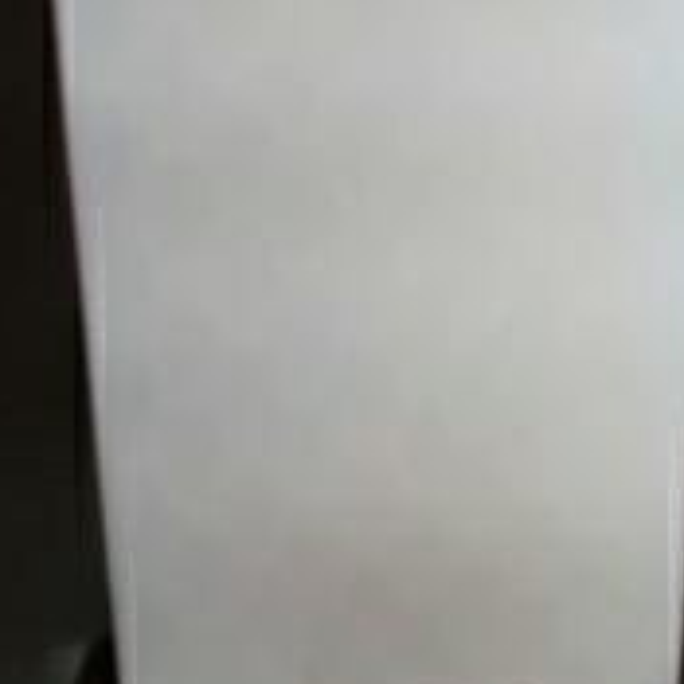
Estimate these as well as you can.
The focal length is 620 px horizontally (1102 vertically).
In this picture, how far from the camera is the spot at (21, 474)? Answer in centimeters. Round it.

23

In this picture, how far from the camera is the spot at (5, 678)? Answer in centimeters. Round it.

24

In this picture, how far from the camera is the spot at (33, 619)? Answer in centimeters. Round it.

23

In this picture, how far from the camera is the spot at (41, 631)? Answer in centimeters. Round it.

23

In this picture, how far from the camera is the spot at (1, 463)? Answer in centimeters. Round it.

22

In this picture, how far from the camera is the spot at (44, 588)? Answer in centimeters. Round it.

23

